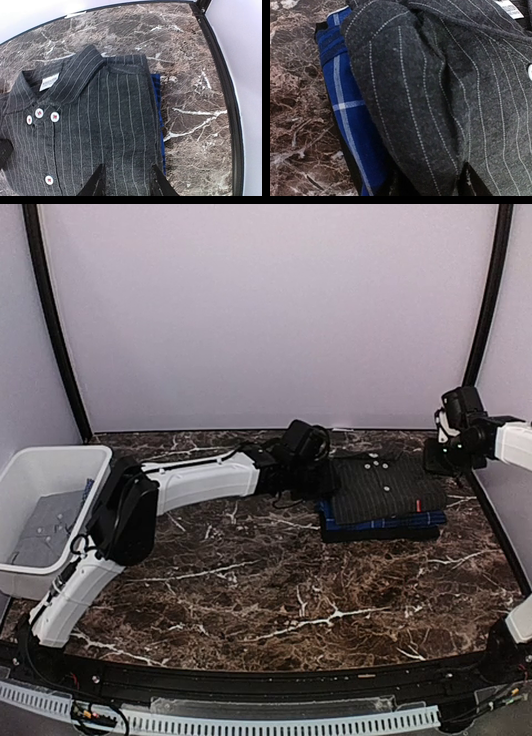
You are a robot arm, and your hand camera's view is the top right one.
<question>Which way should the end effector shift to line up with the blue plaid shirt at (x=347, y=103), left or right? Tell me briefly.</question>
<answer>Looks like left.</answer>
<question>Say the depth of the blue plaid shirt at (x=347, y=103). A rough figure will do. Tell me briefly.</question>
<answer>Roughly 3 inches from the viewpoint.</answer>
